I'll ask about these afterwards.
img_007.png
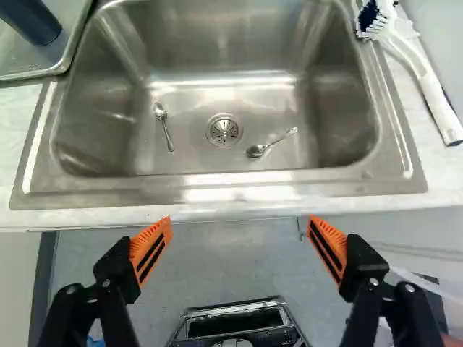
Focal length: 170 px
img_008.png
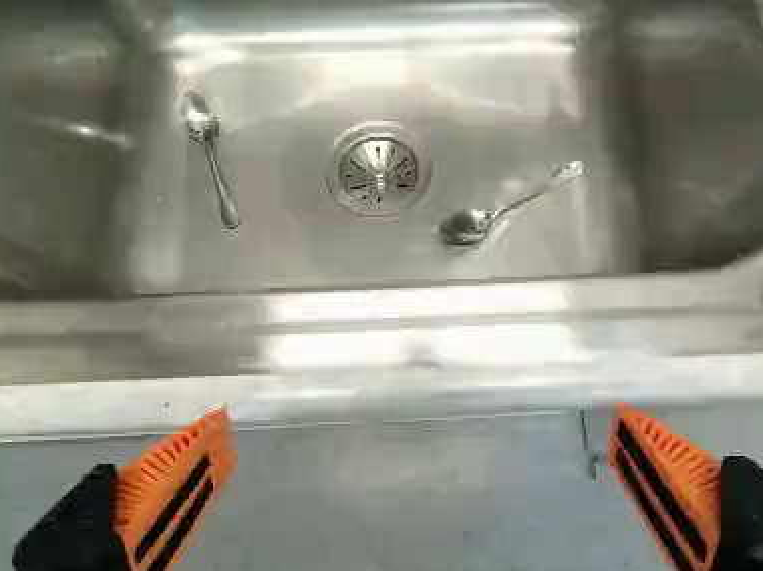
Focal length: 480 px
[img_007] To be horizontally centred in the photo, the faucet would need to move right.
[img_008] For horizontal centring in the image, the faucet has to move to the right.
